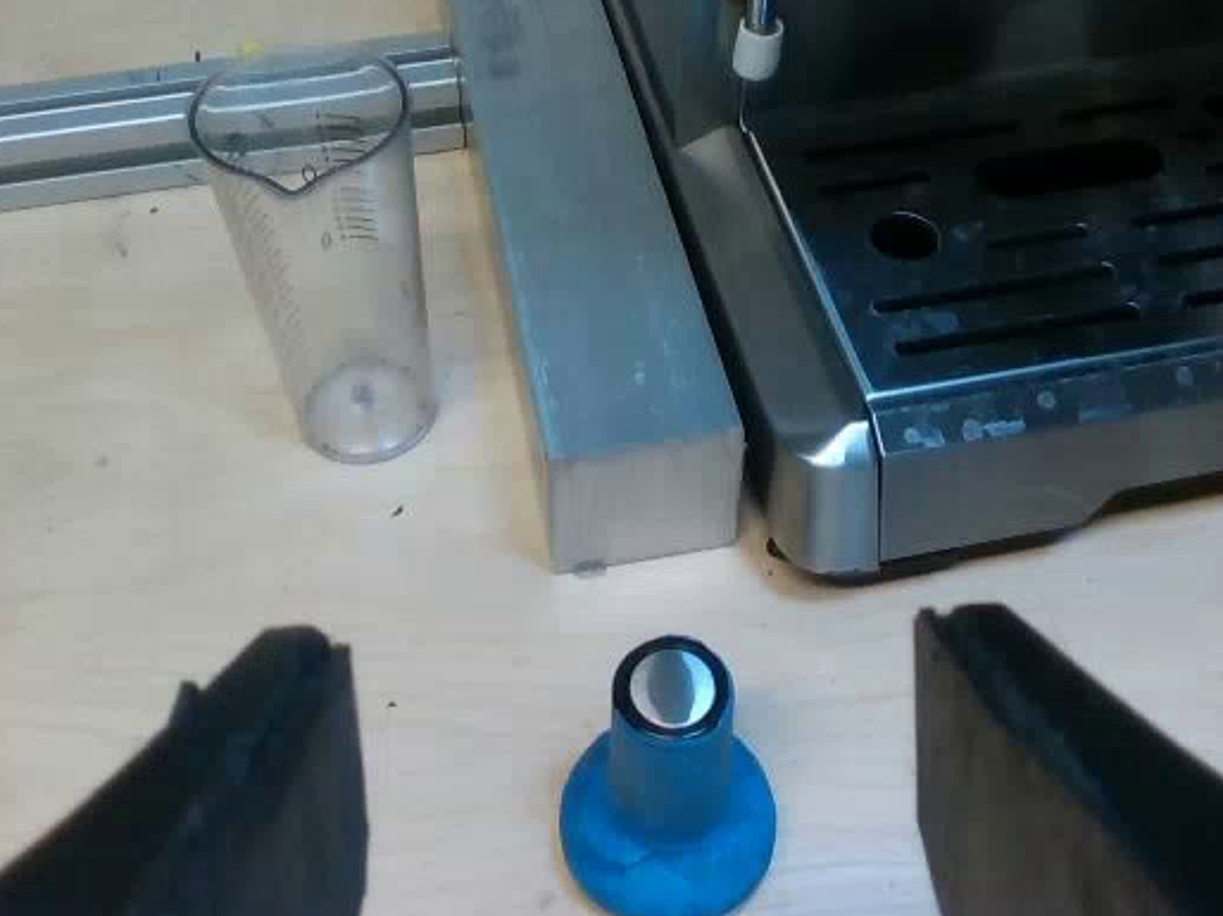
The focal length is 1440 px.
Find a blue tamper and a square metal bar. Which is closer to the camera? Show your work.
Blue tamper: pixel (667, 791), depth ≈ 30.0 cm
Square metal bar: pixel (588, 248), depth ≈ 40.2 cm
Depths: 30.0 < 40.2
Answer: blue tamper
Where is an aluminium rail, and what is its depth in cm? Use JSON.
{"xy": [41, 141], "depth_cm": 47.1}
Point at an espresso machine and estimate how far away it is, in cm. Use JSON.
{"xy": [1017, 248], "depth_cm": 39.2}
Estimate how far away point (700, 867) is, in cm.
32.1
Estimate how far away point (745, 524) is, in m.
0.399
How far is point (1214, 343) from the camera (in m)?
0.370
